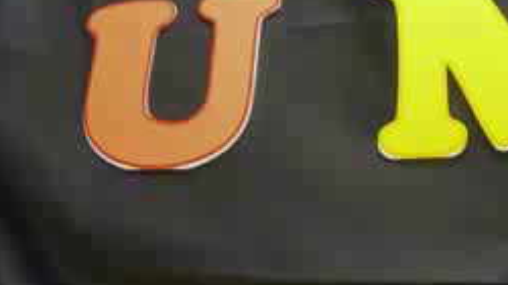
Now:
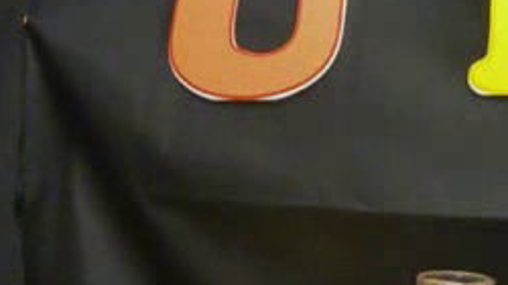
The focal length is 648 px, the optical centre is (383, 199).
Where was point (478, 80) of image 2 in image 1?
[388, 144]
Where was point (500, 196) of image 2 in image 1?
[411, 258]
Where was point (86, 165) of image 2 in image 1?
[7, 232]
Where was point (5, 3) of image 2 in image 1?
out of view
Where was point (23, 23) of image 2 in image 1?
out of view
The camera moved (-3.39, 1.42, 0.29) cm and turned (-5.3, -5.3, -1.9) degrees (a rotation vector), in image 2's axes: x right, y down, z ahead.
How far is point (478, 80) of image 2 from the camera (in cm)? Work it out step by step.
Match in image 1: (388, 144)
Lens distortion: too large to triangulate
Depth: about 73.3 cm
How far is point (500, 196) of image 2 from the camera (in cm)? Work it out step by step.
Match in image 1: (411, 258)
Lens distortion: too large to triangulate
Depth: about 72.5 cm
